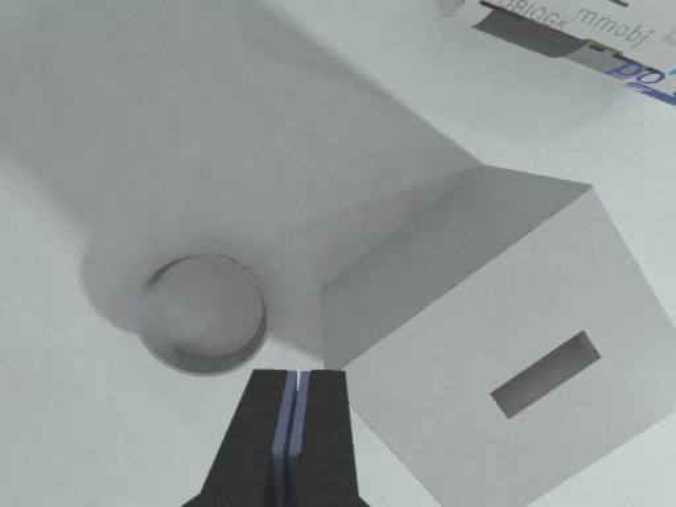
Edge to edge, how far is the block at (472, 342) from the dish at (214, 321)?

~0.9 inches

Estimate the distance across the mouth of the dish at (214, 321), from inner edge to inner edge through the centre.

~2.2 inches

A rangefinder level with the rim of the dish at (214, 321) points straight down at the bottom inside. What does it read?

~0.4 inches

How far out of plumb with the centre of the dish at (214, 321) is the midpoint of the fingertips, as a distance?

~1.8 inches

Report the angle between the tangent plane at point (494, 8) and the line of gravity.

~17°

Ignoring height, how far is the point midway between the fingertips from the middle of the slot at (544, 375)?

~3.1 inches

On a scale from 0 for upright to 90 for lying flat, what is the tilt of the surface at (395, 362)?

~90°

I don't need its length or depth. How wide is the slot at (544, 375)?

~0.5 inches

